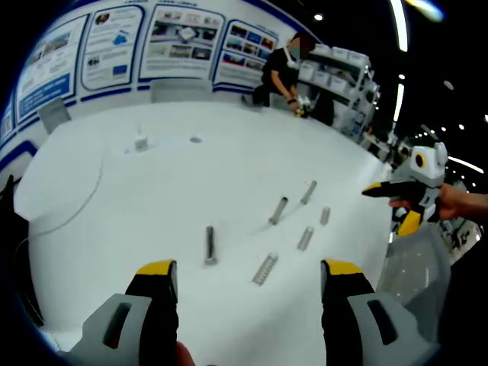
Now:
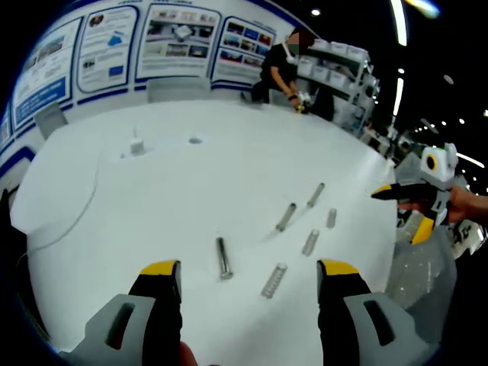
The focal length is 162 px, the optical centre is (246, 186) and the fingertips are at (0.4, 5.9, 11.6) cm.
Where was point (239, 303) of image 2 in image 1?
[229, 287]
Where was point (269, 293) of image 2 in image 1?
[260, 281]
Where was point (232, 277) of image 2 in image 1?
[219, 263]
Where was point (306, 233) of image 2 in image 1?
[300, 229]
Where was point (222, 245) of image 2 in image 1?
[211, 233]
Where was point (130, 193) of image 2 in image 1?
[132, 185]
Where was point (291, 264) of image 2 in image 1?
[283, 255]
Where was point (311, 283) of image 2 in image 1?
[305, 275]
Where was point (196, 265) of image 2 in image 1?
[186, 255]
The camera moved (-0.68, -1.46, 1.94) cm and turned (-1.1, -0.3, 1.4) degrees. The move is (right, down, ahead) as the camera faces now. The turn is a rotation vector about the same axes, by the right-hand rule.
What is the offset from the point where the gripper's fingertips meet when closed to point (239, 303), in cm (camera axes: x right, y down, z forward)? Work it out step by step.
Match in image 1: (229, 287)
Lens distortion: too large to triangulate
Depth ≈ 16.1 cm
Right of the camera ≈ -0.9 cm
Down from the camera ≈ 14.2 cm
From the fingertips = (right, down, depth) − fingertips = (-0.9, 14.2, 16.1) − (0.4, 5.9, 11.6) = (-1.3, 8.3, 4.5) cm
Is that point where the fingertips would close? no
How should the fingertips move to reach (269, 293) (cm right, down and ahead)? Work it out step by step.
Match in image 1: (260, 281)
Lens distortion: too large to triangulate
Depth ≈ 17.7 cm
Right of the camera ≈ 3.0 cm
Down from the camera ≈ 14.0 cm
From the fingertips = (right, down, depth) − fingertips = (3.0, 14.0, 17.7) − (0.4, 5.9, 11.6) = (2.6, 8.1, 6.1) cm
Is that point where the fingertips would close? no
